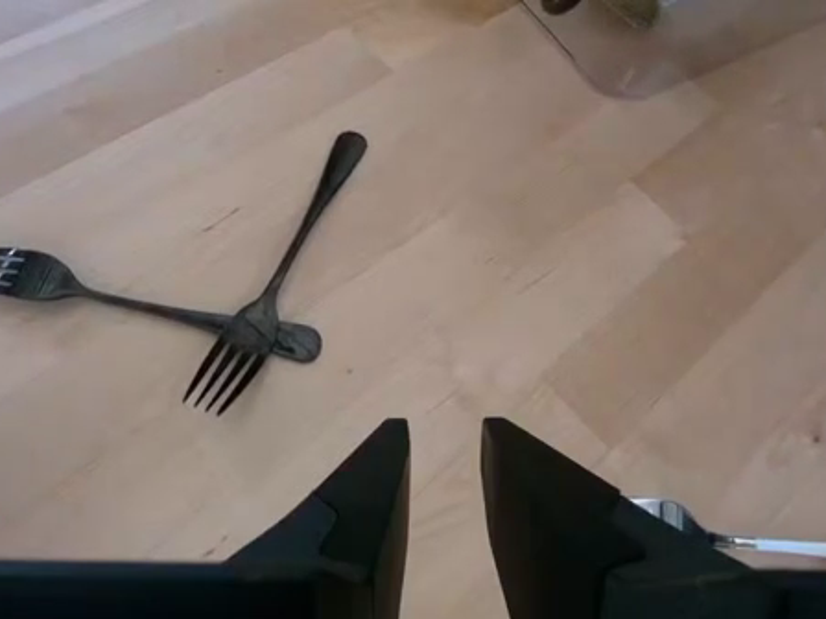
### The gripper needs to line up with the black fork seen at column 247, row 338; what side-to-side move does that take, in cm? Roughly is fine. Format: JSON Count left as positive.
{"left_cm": 7}

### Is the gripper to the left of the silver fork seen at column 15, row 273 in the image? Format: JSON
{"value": false}

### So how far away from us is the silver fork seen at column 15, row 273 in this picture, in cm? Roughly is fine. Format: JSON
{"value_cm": 26}

